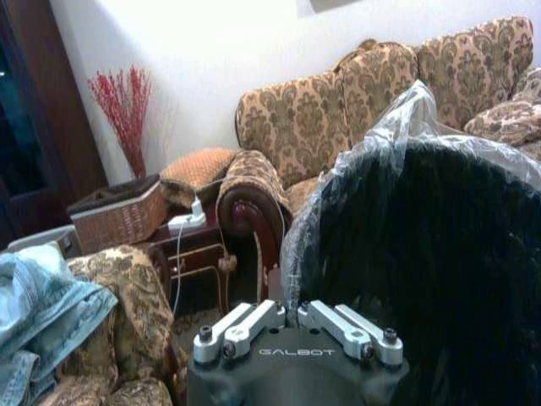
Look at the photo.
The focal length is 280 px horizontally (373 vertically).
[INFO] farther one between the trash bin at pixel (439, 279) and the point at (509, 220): the trash bin at pixel (439, 279)
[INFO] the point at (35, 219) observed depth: 6.0 feet
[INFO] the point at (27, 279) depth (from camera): 2.4 feet
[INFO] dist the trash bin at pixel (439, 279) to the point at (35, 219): 7.8 feet
